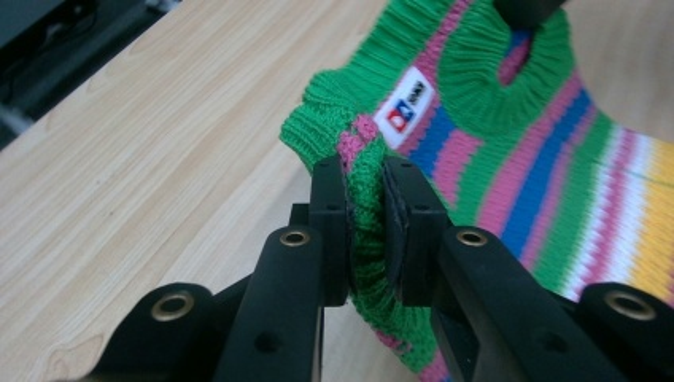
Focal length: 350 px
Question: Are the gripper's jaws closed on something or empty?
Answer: The jaws are closed on a piece of knitted fabric.

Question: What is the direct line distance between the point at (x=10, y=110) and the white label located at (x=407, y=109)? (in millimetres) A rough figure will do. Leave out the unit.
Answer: 1375

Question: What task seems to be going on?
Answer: Handling a small knitted garment

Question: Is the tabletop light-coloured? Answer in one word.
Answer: Yes

